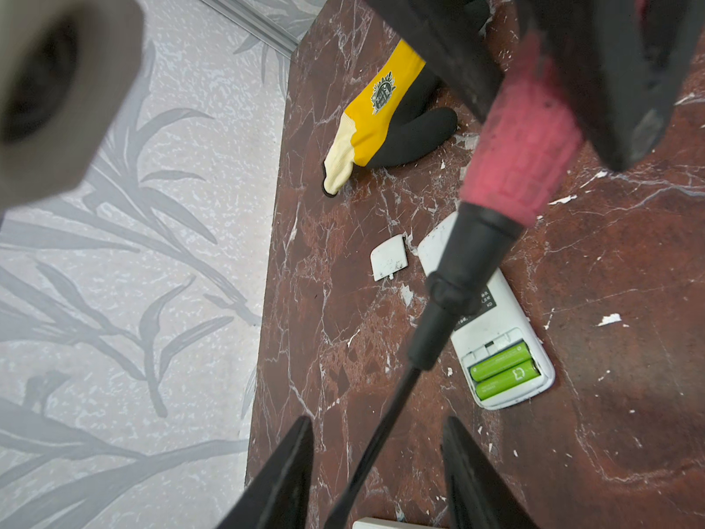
Input: Please estimate how far pixel (518, 463) lies from pixel (373, 45). Answer in centimeters.
Output: 47.1 centimeters
Input: how far away is pixel (583, 221) from the camera in this shot
Answer in centimeters.
Output: 17.1 centimeters
Input: Range to pixel (598, 359)? Answer in centimeters.
Output: 15.5 centimeters
Input: What's the z-distance of pixel (288, 444) from the camera? Answer in centimeters.
Output: 8.2 centimeters
Input: I want to know how far pixel (373, 45) is from the camera. Answer in centimeters.
Output: 41.1 centimeters
Input: Where along the depth axis is pixel (518, 463), counting from the camera? Answer in centimeters.
Output: 18.0 centimeters
Input: Please tell me the depth of pixel (37, 360) as seen from the camera. Answer in centimeters.
Output: 43.7 centimeters
Input: What depth would a depth sensor at the camera report for pixel (126, 228)? Answer in centimeters.
Output: 51.5 centimeters
